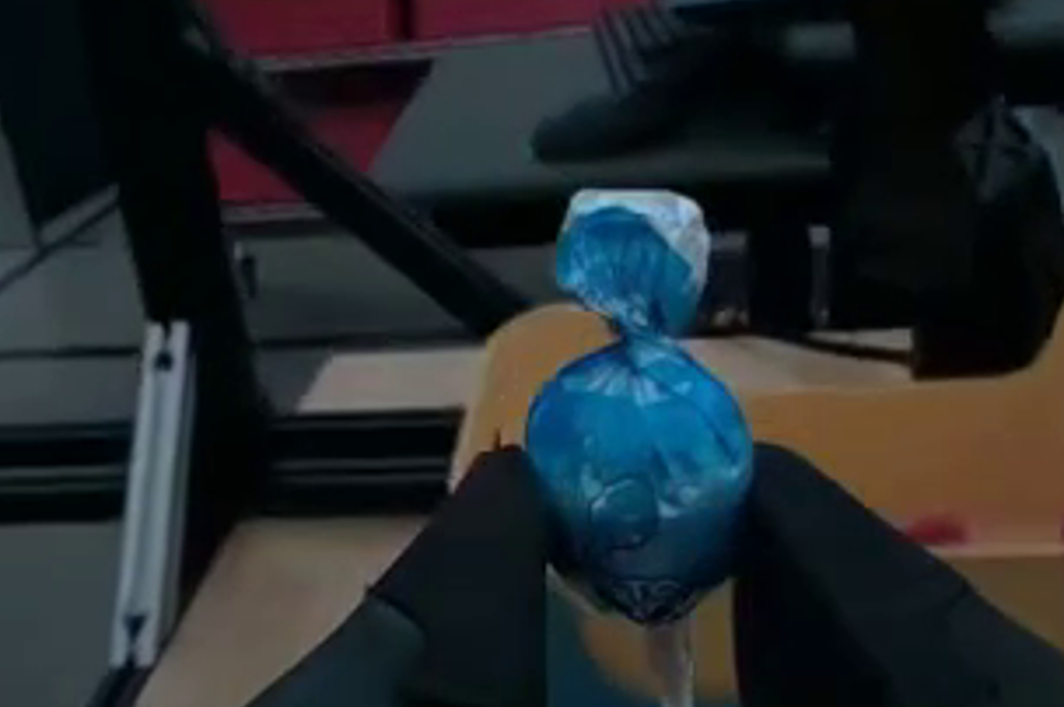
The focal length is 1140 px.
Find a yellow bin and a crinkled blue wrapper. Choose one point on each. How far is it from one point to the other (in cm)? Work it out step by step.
Yellow bin: at (971, 453), depth ≈ 47.7 cm
Crinkled blue wrapper: at (635, 432), depth ≈ 9.8 cm
Difference across the image ≈ 19.1 cm
Depth difference = 47.7 - 9.8 = 37.9 cm
Distance = √(difference across the image² + depth difference²) = √(19.1² + 37.9²) = 42.4 cm
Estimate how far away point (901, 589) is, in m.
0.075
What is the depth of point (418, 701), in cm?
6.2
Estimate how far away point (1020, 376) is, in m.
0.474
